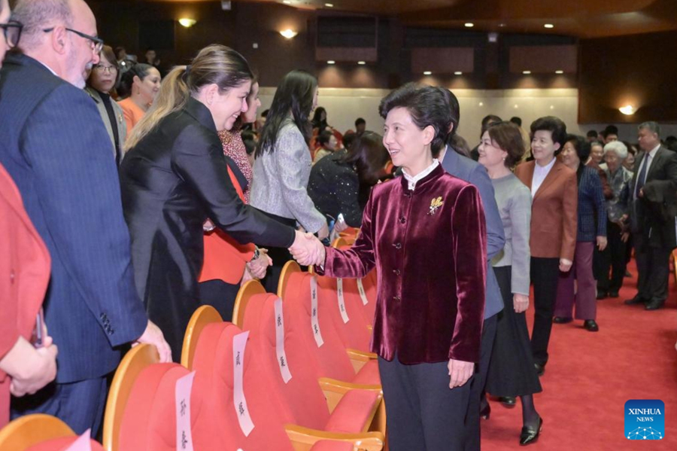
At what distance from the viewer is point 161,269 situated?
2.23 meters

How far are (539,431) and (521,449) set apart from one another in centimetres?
21

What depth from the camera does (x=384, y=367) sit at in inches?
89.0

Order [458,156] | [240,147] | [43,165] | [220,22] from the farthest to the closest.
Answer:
[220,22] > [240,147] > [458,156] > [43,165]

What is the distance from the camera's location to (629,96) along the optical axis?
1478cm

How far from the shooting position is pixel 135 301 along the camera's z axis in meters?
1.75

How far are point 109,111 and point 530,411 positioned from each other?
2555 mm

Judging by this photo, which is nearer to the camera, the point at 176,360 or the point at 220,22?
the point at 176,360

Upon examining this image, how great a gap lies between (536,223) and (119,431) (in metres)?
3.64

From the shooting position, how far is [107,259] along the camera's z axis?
1.67 metres

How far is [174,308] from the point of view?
2.25 meters

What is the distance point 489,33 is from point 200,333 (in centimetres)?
1438

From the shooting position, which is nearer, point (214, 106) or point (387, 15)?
point (214, 106)

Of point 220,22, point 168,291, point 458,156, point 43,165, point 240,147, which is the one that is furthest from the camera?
point 220,22

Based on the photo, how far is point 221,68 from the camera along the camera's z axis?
2.37 metres

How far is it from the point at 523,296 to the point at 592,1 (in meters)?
10.0

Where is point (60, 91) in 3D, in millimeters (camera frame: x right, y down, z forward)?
(-629, -303, 1642)

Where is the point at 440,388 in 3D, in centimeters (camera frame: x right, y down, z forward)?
(31, 49, 217)

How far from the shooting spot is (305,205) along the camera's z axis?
11.6ft

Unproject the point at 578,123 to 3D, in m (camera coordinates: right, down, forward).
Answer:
(5.11, -2.18, 15.42)

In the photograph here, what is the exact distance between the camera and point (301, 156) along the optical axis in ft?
11.6

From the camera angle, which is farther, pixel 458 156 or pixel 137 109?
pixel 137 109

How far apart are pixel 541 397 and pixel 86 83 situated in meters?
3.10
